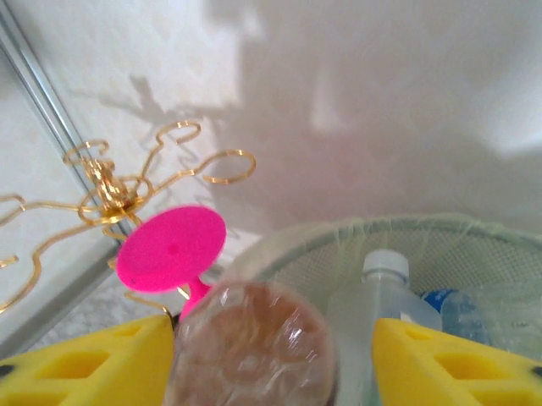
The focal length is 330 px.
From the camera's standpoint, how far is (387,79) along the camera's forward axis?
0.835 ft

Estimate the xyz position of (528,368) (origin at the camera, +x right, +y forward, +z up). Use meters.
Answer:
(0.050, 0.064, -0.031)

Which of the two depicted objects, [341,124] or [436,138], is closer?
[436,138]

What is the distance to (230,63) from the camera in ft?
1.040

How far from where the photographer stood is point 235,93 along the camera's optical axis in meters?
0.337

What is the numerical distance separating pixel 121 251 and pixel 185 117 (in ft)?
0.729

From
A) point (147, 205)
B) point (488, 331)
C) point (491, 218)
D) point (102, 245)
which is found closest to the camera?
point (488, 331)

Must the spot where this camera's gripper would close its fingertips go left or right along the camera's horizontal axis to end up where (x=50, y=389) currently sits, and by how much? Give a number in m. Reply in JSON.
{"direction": "left", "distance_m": 0.039}

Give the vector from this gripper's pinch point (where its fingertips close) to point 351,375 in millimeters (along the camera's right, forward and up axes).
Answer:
(41, 75, -50)

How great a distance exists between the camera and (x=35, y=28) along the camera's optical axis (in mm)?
449

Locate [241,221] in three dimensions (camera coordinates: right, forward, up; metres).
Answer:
(-0.041, 0.477, -0.022)

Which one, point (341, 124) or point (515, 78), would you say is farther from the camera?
point (341, 124)

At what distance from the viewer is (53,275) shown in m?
0.626

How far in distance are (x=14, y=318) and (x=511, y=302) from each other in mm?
723

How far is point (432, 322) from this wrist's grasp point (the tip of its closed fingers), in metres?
0.132

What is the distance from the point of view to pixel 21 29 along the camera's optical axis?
46.7cm

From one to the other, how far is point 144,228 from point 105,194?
78mm

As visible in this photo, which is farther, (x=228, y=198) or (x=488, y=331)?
(x=228, y=198)

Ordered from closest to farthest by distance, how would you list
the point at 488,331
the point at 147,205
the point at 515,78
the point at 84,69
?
1. the point at 515,78
2. the point at 488,331
3. the point at 84,69
4. the point at 147,205

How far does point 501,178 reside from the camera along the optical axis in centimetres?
25.8

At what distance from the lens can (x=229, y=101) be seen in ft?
1.141

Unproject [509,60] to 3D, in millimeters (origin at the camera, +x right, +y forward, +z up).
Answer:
(152, 210, 93)

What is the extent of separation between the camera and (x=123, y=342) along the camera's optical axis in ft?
0.243

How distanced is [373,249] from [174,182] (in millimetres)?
339

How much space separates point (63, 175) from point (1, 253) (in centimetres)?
16.0

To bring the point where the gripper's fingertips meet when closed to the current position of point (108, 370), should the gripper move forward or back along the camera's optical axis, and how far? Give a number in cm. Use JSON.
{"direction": "back", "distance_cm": 3.1}

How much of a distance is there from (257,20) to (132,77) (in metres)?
0.203
